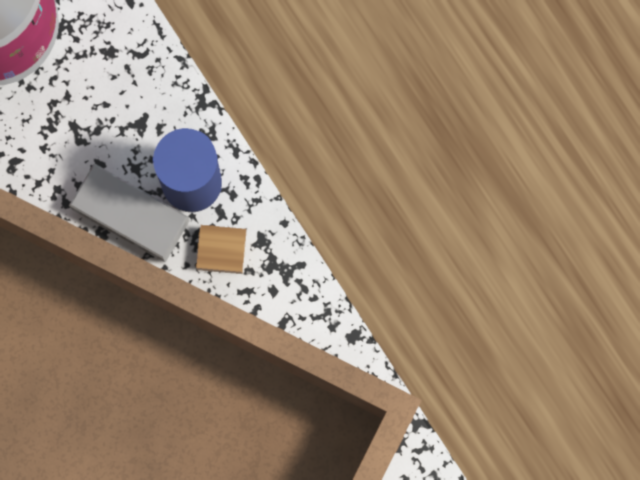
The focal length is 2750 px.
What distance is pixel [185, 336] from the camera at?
That's 1.37 metres.
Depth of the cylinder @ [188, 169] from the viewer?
1.31 metres.
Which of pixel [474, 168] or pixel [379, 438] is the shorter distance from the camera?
Should be pixel [379, 438].
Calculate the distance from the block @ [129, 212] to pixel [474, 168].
Straight line: 0.81 metres.
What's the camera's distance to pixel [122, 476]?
1.37 metres or so.
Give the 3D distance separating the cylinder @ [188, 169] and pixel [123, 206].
Around 0.07 metres, point to point.
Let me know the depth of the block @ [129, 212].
It's roughly 1.37 metres from the lens.
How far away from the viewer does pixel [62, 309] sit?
Maybe 1.38 metres.
